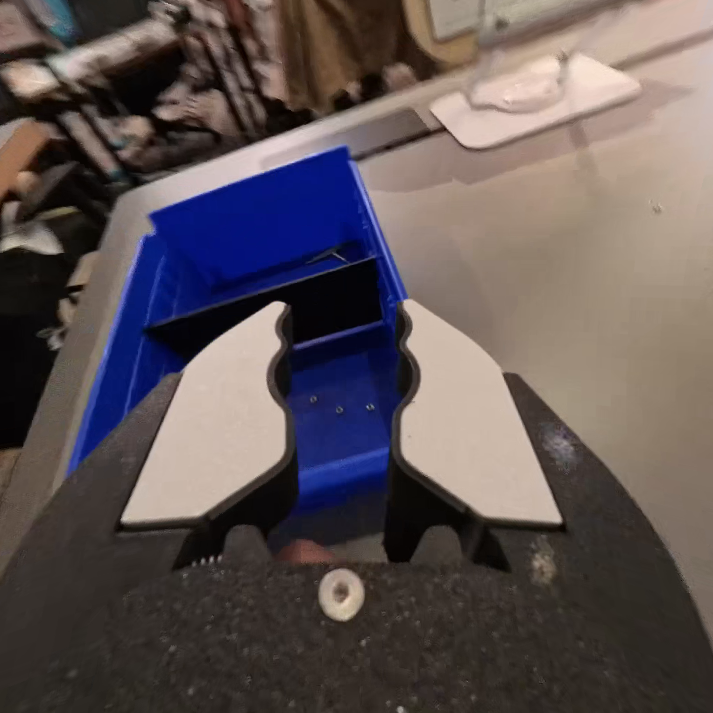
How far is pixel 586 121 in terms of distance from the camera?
44.3 centimetres

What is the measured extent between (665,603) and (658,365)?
275 millimetres

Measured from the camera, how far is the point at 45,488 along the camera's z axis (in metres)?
0.339

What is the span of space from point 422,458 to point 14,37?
121.8cm

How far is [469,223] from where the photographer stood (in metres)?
0.396

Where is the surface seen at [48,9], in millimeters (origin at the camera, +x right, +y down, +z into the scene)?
(-2055, -2315, 2311)

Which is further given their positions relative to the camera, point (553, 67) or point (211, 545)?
point (553, 67)

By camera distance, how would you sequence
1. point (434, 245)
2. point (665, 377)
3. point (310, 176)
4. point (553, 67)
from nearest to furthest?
1. point (665, 377)
2. point (310, 176)
3. point (434, 245)
4. point (553, 67)

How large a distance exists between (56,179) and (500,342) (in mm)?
1163

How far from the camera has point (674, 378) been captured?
26.3 centimetres

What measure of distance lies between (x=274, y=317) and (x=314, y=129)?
2.056 feet

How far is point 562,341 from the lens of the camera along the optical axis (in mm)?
297

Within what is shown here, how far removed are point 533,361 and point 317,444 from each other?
0.589 ft

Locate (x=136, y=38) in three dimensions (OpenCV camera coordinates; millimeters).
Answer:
(-1150, -1658, 1830)

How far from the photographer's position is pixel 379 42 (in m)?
1.379

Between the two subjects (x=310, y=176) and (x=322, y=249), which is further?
(x=322, y=249)

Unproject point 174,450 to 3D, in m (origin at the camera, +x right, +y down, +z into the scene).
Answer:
(-0.035, 0.018, 0.073)

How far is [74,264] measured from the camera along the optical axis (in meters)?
0.989

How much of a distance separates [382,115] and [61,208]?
1.104 metres

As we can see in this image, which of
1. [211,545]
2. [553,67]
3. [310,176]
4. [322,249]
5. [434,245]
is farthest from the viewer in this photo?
[553,67]

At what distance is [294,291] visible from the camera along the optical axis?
29.2 centimetres

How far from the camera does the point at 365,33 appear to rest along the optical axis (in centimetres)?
135.8
